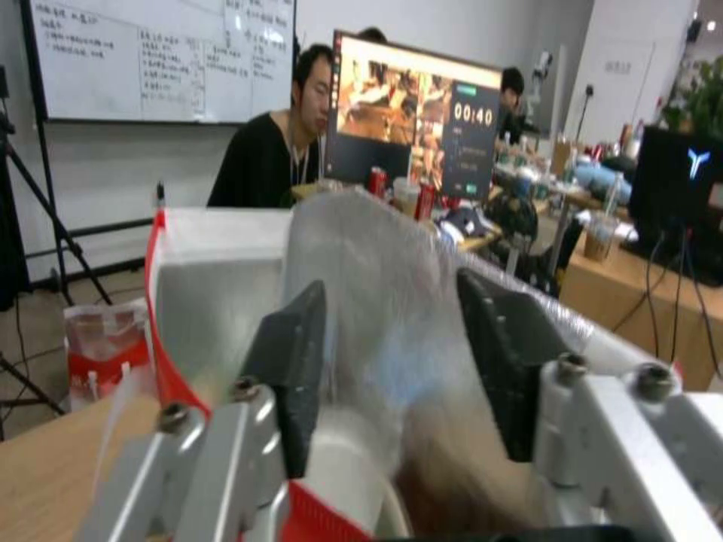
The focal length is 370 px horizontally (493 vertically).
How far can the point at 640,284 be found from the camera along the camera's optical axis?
1181 millimetres

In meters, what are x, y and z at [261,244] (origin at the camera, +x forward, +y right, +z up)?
(0.305, -0.083, 0.018)

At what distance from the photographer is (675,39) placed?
4.29 metres

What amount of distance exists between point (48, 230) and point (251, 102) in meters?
1.27

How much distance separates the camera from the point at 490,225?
1.38 meters

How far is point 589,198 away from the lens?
199.0cm

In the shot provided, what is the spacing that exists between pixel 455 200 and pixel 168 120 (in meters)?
1.71

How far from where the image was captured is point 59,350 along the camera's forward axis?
5.703ft

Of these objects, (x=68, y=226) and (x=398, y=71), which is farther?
(x=68, y=226)

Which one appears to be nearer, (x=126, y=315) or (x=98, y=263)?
(x=126, y=315)

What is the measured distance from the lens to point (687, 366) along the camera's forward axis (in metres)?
1.10

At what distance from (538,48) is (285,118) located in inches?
196.23

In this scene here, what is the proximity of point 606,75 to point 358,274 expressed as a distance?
5.69 meters

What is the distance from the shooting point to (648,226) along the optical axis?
1353mm

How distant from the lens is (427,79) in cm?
123.5

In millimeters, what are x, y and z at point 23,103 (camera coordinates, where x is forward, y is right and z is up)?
(1739, -1617, 612)

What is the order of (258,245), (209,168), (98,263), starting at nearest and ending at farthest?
(258,245), (98,263), (209,168)

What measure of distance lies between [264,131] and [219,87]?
0.98m

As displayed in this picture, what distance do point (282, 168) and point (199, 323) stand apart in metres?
1.33

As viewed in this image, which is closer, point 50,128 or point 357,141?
point 357,141

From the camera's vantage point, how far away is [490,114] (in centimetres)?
128.5

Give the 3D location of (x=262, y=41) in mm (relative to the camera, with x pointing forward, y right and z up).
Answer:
(2376, -645, 1139)

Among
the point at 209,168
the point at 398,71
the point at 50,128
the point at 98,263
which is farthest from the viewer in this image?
the point at 209,168
